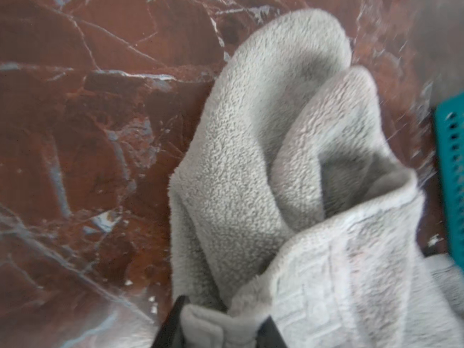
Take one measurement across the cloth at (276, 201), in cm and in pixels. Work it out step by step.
True size ≈ 12.2 cm
Edge pixels: (170, 205), (423, 196)
Size in the image = sqrt((423 - 170)^2 + (205 - 196)^2) = 253 px
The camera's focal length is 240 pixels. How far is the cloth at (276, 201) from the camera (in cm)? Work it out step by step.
Depth = focal length * true size / size in the image = 240 * 12.2 / 253 = 11.6 cm
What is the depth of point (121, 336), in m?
0.12
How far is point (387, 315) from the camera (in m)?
0.11
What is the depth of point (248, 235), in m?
0.10
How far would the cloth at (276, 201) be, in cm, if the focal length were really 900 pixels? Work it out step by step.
Depth = focal length * true size / size in the image = 900 * 12.2 / 253 = 43.4 cm
